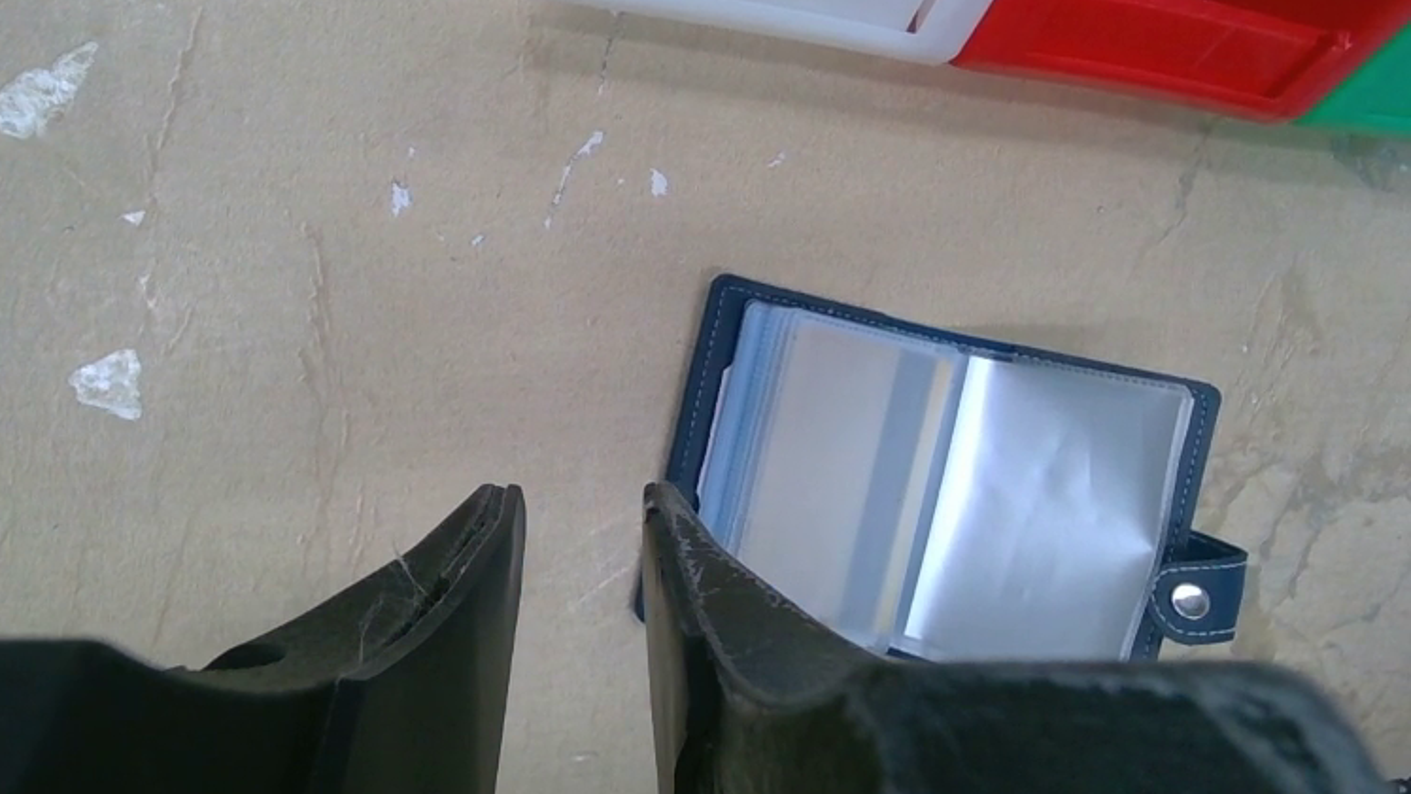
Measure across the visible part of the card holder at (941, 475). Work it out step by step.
Real span: about 16.2 cm
Edge pixels: (677, 434), (1244, 564)
Span in the image = sqrt((1244 - 677)^2 + (564 - 434)^2) = 582 px
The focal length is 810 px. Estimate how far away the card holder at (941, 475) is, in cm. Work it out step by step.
Distance from the camera = focal length * real span / span in the image = 810 * 16.2 / 582 = 22.5 cm
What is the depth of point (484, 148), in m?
0.22
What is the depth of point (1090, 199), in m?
0.27
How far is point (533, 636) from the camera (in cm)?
23.3
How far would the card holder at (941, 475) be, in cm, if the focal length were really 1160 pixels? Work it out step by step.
Distance from the camera = focal length * real span / span in the image = 1160 * 16.2 / 582 = 32.3 cm
